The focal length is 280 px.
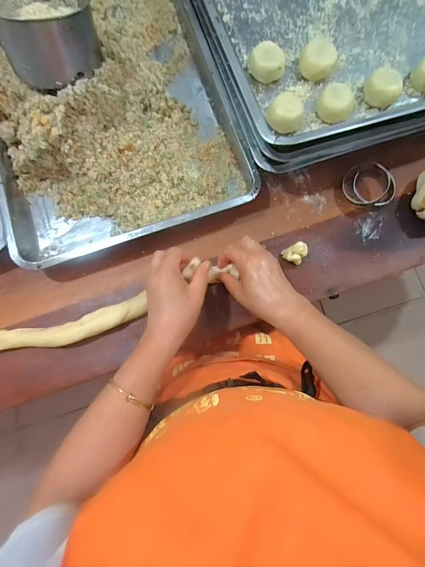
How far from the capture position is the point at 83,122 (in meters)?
0.435

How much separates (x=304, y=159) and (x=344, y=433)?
368 mm

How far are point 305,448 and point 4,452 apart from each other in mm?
1582

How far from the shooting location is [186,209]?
1.455 ft

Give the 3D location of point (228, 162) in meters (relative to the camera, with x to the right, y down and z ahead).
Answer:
(0.027, -0.204, 0.470)

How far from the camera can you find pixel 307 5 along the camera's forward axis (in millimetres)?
462

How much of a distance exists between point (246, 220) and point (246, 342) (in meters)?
0.209

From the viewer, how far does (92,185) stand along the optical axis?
45.8 centimetres

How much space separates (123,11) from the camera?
52.7cm

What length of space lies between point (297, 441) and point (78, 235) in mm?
431

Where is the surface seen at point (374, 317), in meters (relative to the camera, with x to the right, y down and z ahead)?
(0.632, 0.134, 1.095)

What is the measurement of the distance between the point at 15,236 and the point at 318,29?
0.584 metres

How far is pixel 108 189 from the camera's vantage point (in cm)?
46.0

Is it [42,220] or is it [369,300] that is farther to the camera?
[369,300]

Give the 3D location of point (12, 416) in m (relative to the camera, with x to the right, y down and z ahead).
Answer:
(-0.895, 0.598, 1.256)

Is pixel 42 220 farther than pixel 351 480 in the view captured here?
Yes

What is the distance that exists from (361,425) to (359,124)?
1.141 feet

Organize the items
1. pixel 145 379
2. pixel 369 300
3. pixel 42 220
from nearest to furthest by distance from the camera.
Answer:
pixel 145 379, pixel 42 220, pixel 369 300

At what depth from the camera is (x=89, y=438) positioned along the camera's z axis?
30.7cm

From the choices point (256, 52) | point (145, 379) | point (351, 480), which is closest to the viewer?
point (351, 480)

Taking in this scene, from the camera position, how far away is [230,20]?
0.456 metres

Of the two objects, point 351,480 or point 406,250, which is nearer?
point 351,480

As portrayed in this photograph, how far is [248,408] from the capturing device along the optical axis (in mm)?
236
